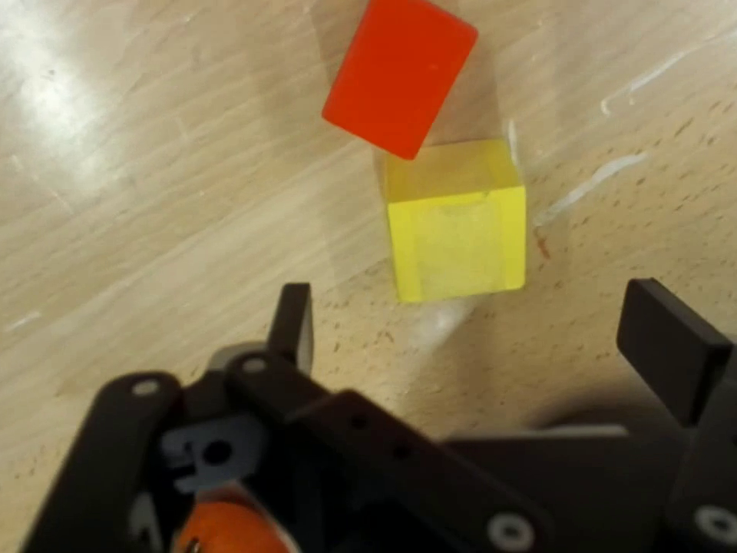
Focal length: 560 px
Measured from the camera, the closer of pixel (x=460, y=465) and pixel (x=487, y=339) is pixel (x=460, y=465).
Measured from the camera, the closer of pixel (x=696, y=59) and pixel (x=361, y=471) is pixel (x=361, y=471).
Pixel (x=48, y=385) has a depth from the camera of 24.6cm.
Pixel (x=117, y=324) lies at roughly 23.0cm from the camera.
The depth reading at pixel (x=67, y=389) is 24.5cm.
